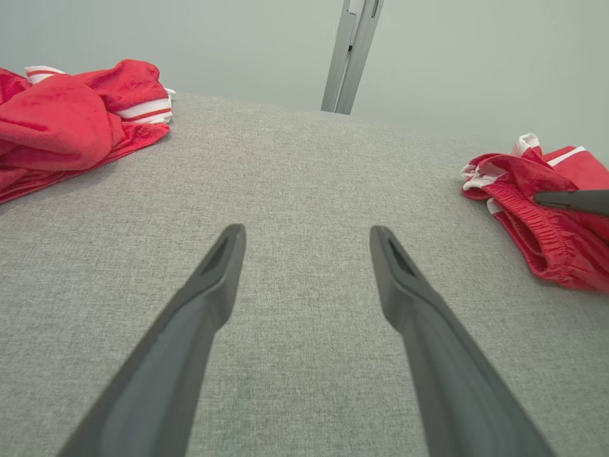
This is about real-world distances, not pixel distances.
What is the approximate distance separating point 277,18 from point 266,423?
0.690m

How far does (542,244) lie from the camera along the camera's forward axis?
0.774 feet

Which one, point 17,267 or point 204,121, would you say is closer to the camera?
point 17,267

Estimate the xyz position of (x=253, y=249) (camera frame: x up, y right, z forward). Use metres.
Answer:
(-0.014, -0.035, 0.211)

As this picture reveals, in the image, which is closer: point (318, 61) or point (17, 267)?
point (17, 267)

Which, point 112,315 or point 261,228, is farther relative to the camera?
point 261,228

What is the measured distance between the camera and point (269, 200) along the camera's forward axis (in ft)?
0.814

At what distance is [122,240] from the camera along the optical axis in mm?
196

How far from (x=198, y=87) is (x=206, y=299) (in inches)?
28.34

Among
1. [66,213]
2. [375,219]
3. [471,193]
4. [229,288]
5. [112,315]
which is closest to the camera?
[229,288]

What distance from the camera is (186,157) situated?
271 mm

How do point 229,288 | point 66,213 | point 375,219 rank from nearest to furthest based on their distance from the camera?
point 229,288 < point 66,213 < point 375,219

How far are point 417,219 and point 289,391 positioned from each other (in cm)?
17.4

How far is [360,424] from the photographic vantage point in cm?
15.6

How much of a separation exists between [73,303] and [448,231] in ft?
0.875

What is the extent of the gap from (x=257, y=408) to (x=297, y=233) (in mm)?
115

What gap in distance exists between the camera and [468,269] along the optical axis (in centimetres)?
23.6

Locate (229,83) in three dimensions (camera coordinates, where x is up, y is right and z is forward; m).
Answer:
(0.325, -0.166, 0.679)

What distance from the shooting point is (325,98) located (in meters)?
0.724

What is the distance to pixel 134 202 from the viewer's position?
0.221 meters

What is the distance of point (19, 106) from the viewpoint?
8.48 inches

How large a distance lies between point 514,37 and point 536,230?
67.1cm

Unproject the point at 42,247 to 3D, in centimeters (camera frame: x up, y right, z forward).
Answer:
(-1.2, -15.9, 18.2)
